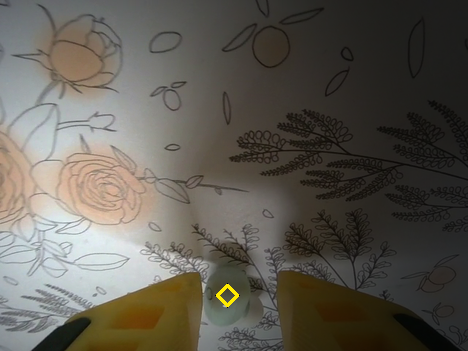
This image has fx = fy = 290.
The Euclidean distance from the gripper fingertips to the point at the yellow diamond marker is 5mm.
